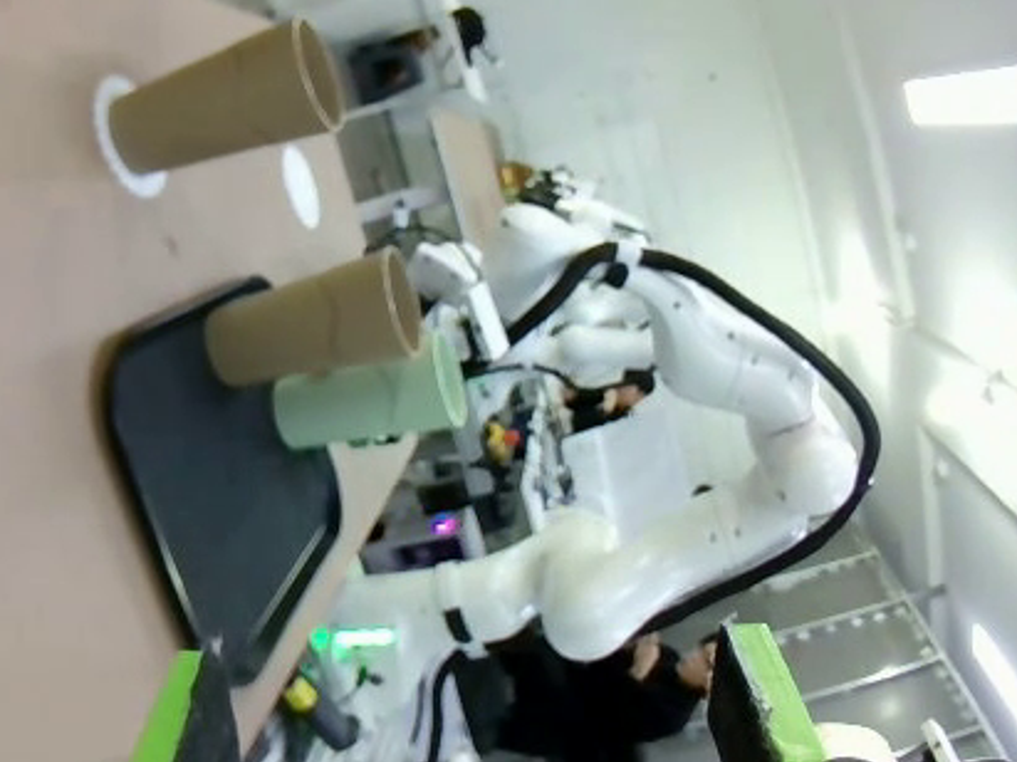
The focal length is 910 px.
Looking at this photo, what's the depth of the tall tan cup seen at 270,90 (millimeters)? 590 millimeters.
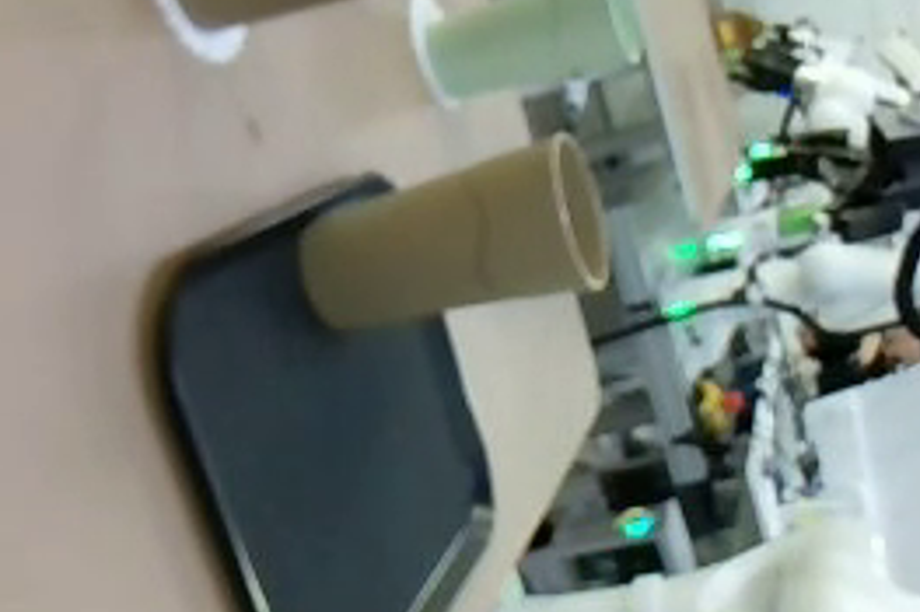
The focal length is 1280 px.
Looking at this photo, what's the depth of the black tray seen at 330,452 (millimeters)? 687 millimeters.
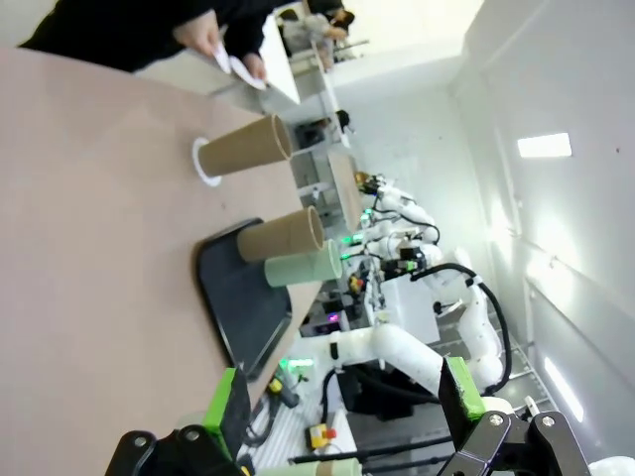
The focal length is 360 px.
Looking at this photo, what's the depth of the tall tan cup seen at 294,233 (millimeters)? 663 millimeters.
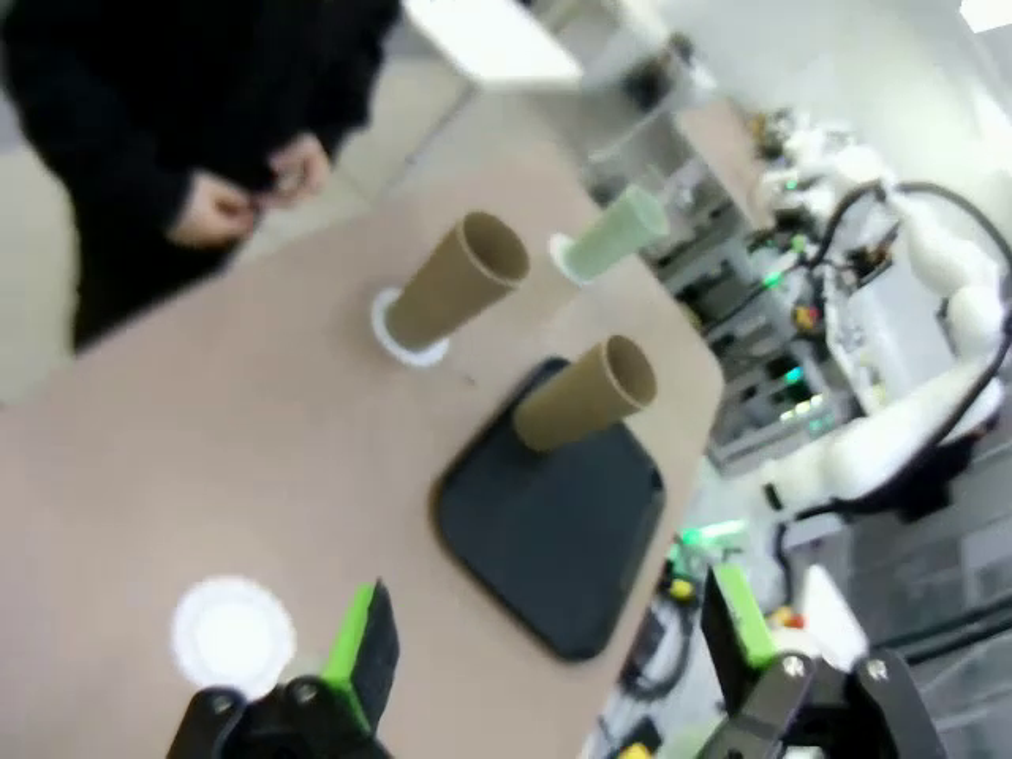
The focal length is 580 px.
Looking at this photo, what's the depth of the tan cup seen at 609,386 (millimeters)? 554 millimeters.
